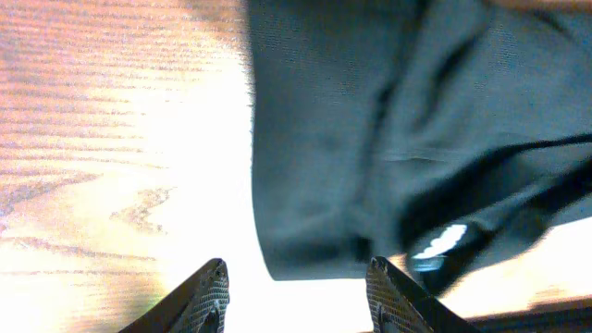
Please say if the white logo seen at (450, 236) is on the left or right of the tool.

From what I can see, right.

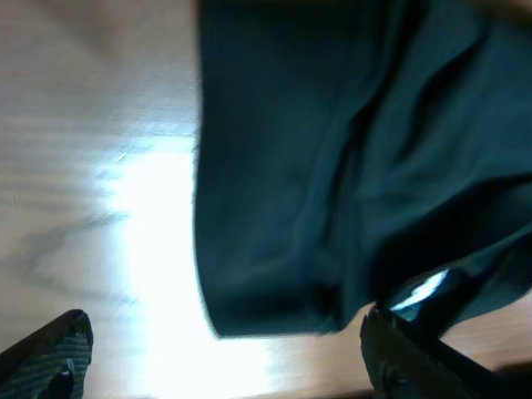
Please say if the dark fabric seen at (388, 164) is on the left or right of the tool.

From what I can see, right.

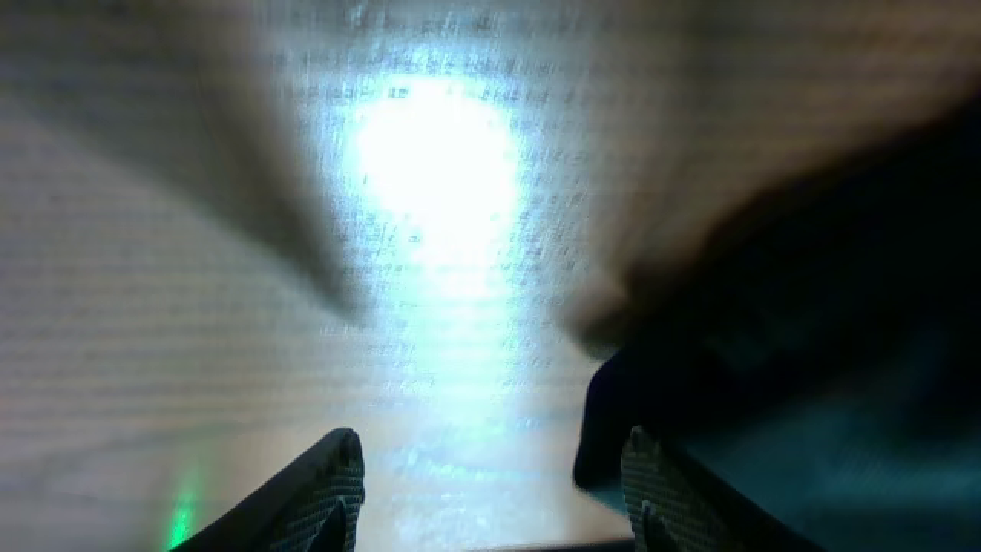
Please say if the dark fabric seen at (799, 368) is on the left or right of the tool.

From what I can see, right.

